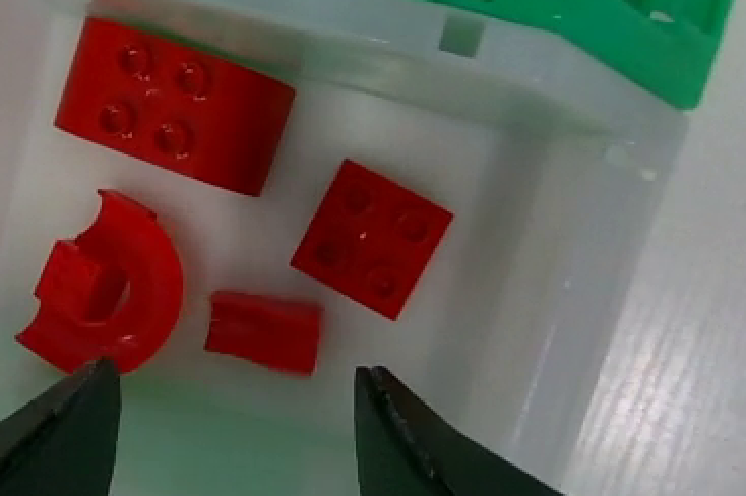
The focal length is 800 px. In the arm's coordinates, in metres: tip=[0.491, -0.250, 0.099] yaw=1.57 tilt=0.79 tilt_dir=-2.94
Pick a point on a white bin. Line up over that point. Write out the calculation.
White bin: at (574, 279)
Where the gripper would land: (296, 319)
Gap right in the picture ≈ 0.067 m
Gap up in the picture ≈ 0.017 m
Picture right, in the arm's axes = (cos(yaw), sin(yaw)) = (cos(1.57), sin(1.57)) = (0.001, 1.000)
Picture up, in the arm's axes = (-sin(yaw), cos(yaw)) = (-1.000, 0.001)
Move = gap right × picture right + gap up × picture up = 0.067 × (0.001, 1.000) + 0.017 × (-1.000, 0.001) = (-0.017, 0.067) m
New position = tip + move = (0.491, -0.250) + (-0.017, 0.067) = (0.474, -0.183) m
Distance to move = √((-0.017)² + 0.067²) = 0.069 m
Already lined up (within 0.02 m)? 0.069 ≥ 0.02, so no
